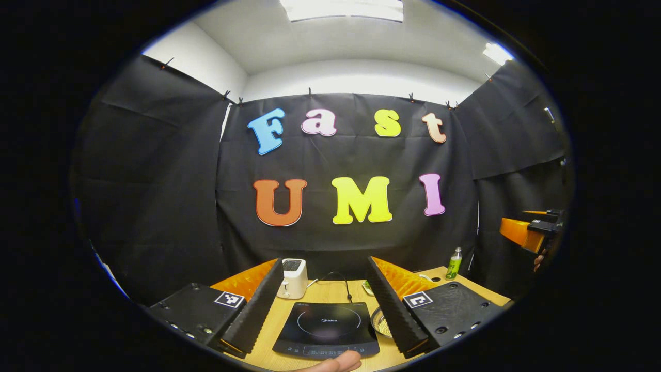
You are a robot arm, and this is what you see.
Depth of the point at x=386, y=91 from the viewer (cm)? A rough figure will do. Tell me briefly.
118 cm.
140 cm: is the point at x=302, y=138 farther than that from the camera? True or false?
False.
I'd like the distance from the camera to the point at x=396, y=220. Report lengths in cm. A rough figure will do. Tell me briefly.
88 cm or so.
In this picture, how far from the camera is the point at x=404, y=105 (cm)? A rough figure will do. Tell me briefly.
105 cm from the camera.
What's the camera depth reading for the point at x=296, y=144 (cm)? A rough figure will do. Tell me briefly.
Looks like 98 cm.
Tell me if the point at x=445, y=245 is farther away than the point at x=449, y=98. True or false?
False.
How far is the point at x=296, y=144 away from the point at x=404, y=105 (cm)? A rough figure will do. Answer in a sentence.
The distance is about 91 cm.
